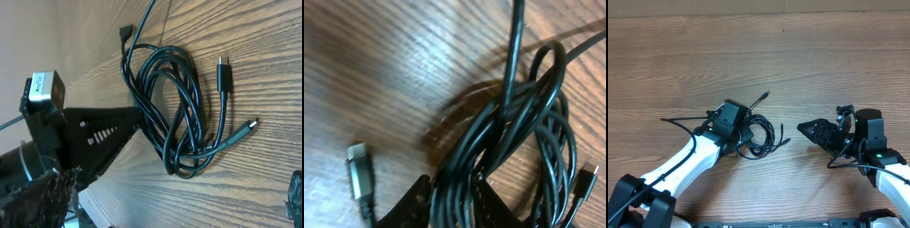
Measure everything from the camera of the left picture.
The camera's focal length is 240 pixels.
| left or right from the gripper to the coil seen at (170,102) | Left. |
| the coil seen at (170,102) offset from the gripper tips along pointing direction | 18.3 centimetres. |
